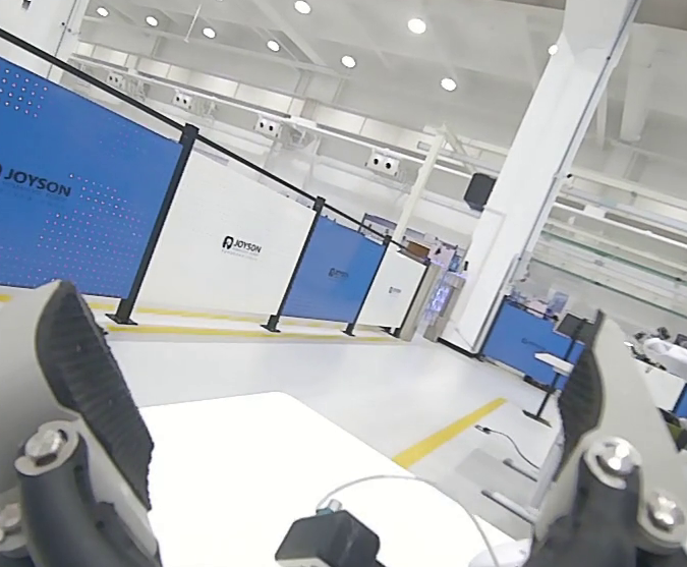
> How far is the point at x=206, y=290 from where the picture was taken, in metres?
3.303
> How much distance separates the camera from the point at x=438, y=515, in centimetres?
72.0
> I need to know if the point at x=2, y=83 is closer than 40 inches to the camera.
no
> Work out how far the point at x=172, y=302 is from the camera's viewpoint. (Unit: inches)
121.6
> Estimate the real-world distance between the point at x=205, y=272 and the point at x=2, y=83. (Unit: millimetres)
1565
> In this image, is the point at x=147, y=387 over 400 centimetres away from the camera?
no
